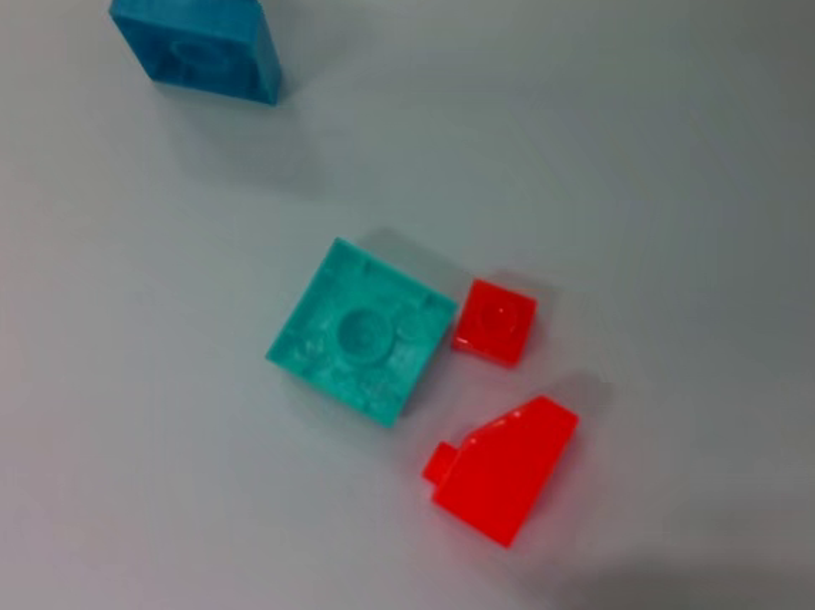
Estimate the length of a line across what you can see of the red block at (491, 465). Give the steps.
Real size ≈ 2.9 cm
Edge pixels: (460, 518), (530, 401)
Size in pixels = √((530 − 460)² + (518 − 401)²) = 136 px
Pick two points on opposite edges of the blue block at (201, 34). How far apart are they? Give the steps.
Real size ≈ 3.6 cm
Edge pixels: (111, 16), (275, 50)
Size in pixels = √((275 − 111)² + (50 − 16)²) = 167 px
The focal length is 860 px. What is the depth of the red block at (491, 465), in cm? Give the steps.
Distance from the camera = focal length × real size / size in pixels = 860 × 2.9 / 136 = 18.3 cm
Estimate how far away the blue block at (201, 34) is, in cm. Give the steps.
Distance from the camera = focal length × real size / size in pixels = 860 × 3.6 / 167 = 18.5 cm
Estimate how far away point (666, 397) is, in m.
0.200
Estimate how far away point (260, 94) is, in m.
0.209
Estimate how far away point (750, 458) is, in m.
0.197
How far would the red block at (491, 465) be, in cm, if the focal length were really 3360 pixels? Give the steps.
Distance from the camera = focal length × real size / size in pixels = 3360 × 2.9 / 136 = 71.6 cm
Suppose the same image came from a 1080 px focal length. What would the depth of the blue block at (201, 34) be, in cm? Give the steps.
Distance from the camera = focal length × real size / size in pixels = 1080 × 3.6 / 167 = 23.3 cm
